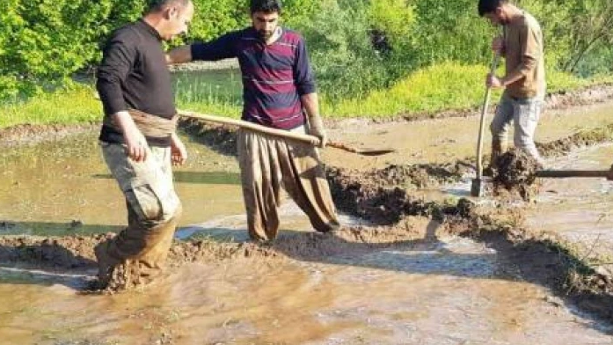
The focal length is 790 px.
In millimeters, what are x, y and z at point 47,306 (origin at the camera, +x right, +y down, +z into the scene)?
(-1699, 886, 5328)

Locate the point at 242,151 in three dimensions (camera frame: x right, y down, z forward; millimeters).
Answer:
(-493, -158, 6180)

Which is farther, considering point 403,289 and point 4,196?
point 4,196

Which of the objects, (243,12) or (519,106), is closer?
(519,106)

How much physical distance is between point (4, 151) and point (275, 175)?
6.20 metres

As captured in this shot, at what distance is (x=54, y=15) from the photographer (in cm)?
2042

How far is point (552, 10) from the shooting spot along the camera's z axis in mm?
20426

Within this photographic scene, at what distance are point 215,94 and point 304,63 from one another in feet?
52.7

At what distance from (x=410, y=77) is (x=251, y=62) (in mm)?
12058

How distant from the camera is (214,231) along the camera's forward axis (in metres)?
7.12

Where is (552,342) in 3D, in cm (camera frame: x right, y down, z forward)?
(141, 98, 445)

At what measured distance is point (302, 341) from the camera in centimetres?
458

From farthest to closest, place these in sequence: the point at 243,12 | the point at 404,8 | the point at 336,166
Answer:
the point at 243,12, the point at 404,8, the point at 336,166

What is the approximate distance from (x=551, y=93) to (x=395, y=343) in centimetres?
1101

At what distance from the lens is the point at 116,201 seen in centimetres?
824

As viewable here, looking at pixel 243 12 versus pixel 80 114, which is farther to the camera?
pixel 243 12

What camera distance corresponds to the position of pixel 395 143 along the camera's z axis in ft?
36.9

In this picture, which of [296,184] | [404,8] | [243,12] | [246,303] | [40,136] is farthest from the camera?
[243,12]

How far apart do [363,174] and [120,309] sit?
155 inches

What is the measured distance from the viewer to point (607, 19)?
2227 cm

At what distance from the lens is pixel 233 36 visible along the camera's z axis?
6041 mm

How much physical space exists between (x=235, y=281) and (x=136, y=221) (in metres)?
0.82

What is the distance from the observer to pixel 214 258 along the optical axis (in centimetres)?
604
